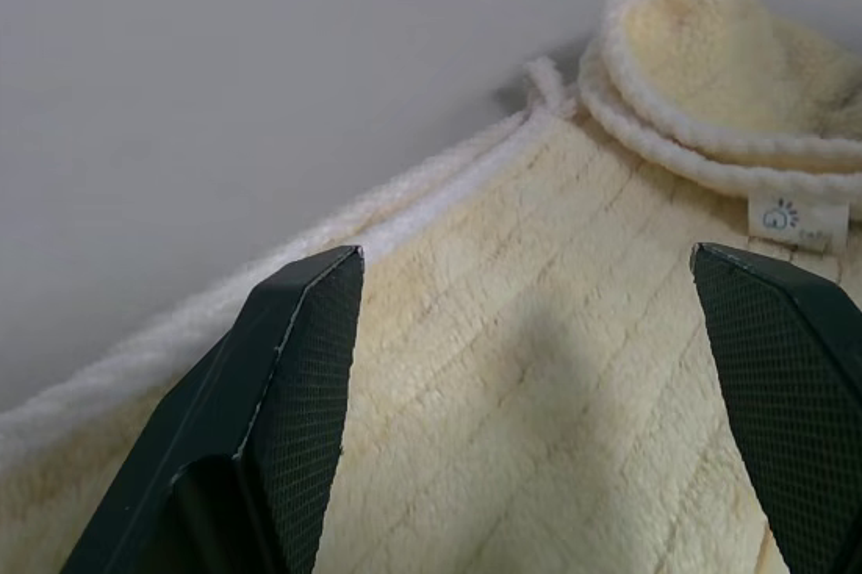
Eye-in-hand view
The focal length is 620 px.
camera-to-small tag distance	16.6 cm
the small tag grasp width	1.4 cm
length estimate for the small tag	2.5 cm
